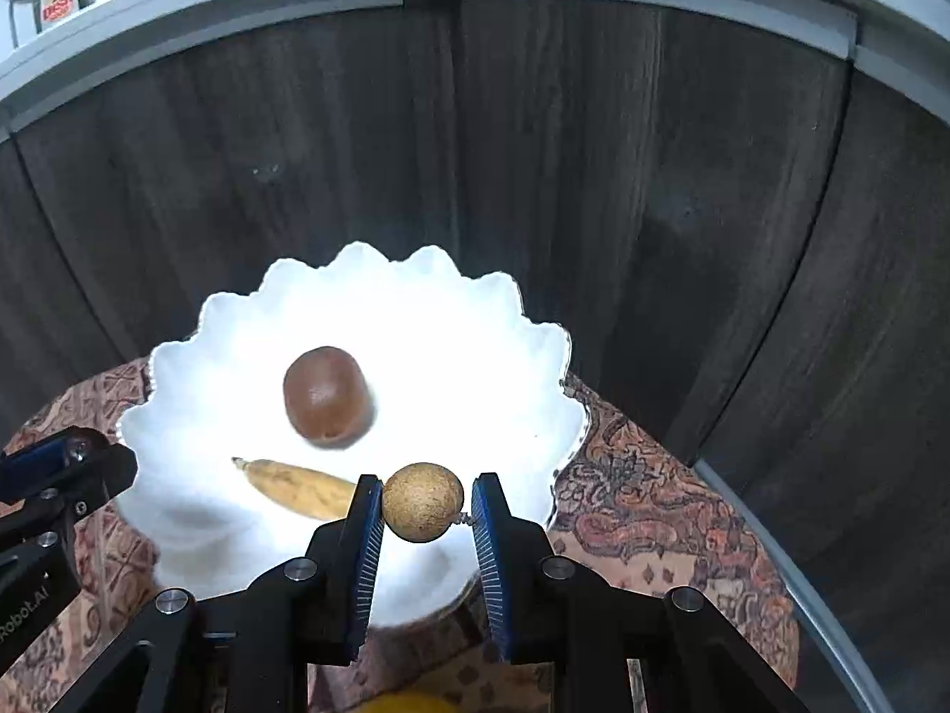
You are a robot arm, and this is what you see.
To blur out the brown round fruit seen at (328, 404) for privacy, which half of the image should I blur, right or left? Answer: left
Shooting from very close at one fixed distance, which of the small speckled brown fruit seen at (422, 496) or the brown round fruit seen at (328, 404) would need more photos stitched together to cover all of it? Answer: the brown round fruit
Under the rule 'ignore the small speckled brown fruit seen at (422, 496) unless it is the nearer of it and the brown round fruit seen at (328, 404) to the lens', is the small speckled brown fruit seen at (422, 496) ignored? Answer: no
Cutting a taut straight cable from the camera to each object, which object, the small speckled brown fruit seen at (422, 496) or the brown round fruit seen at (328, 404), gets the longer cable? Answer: the brown round fruit
